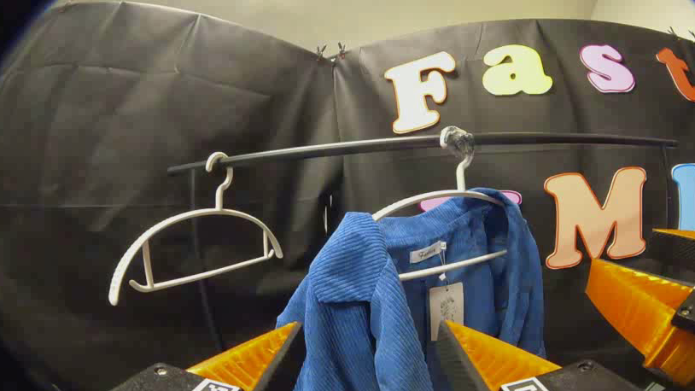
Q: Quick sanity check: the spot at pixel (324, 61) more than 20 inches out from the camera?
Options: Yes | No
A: Yes
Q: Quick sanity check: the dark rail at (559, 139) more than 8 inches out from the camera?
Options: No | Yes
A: Yes
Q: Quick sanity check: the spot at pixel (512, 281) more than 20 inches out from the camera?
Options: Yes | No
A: No
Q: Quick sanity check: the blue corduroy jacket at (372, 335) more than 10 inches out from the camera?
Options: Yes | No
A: No
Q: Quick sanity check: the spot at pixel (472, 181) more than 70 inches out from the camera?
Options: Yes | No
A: No
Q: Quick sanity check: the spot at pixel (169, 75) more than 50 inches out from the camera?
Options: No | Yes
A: No
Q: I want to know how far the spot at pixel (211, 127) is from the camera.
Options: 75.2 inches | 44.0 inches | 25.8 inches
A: 25.8 inches
